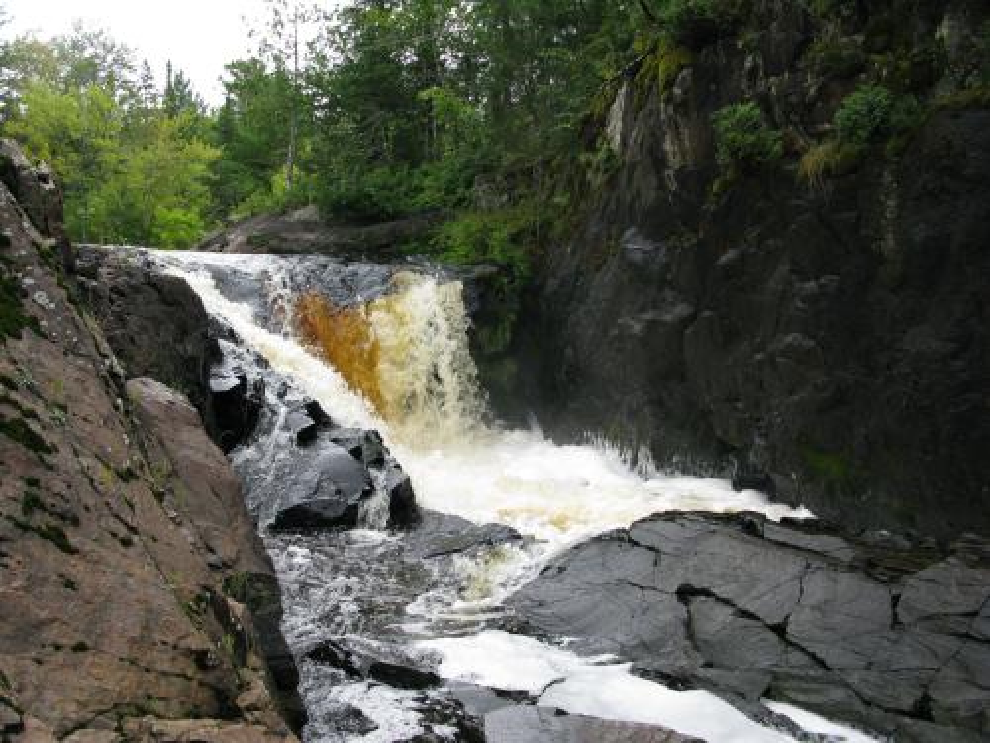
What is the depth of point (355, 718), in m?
5.879
